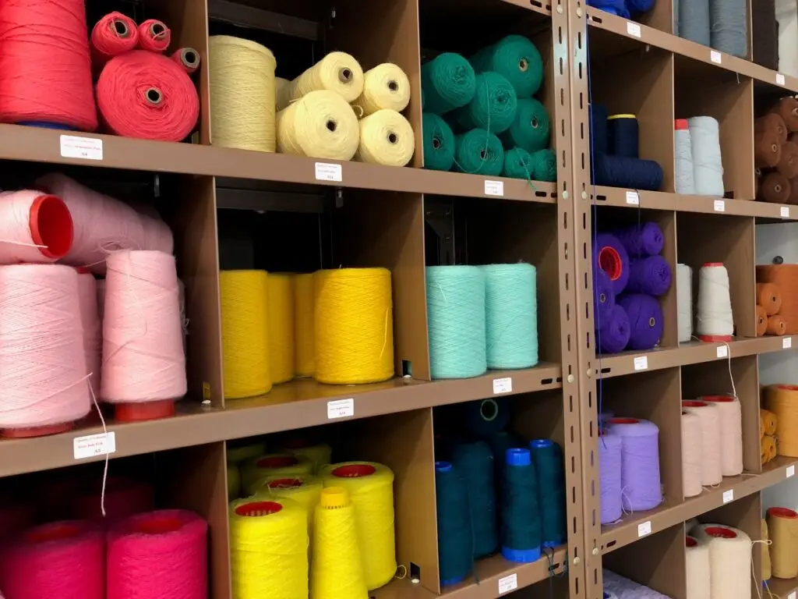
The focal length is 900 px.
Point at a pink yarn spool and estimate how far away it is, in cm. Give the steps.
Position in the image: (142, 335)
Edge pixels: (140, 253), (143, 419)
Size in pixels = sqrt((143 - 140)^2 + (419 - 253)^2) = 166 px
Actual size ≈ 23.4 cm
Distance = focal length * actual size / size in pixels = 900 * 23.4 / 166 = 126.9 cm
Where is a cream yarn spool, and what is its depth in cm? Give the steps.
Position in the image: (241, 93)
Edge pixels: (234, 37), (248, 148)
Size in pixels = sqrt((248 - 234)^2 + (148 - 37)^2) = 112 px
Actual size ≈ 17.7 cm
Distance = focal length * actual size / size in pixels = 900 * 17.7 / 112 = 142.2 cm
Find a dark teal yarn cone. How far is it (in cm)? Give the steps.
Position in the image: (453, 524)
Edge pixels: (447, 462), (456, 583)
Size in pixels = sqrt((456 - 447)^2 + (583 - 462)^2) = 121 px
Actual size ≈ 21.5 cm
Distance = focal length * actual size / size in pixels = 900 * 21.5 / 121 = 159.9 cm
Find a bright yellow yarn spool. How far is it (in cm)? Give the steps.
Position in the image: (244, 333)
Edge pixels: (242, 271), (247, 395)
Size in pixels = sqrt((247 - 242)^2 + (395 - 271)^2) = 124 px
Actual size ≈ 19.9 cm
Distance = focal length * actual size / size in pixels = 900 * 19.9 / 124 = 144.4 cm
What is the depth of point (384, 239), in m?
1.651
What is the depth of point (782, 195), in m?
2.315
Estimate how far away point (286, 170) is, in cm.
140.4
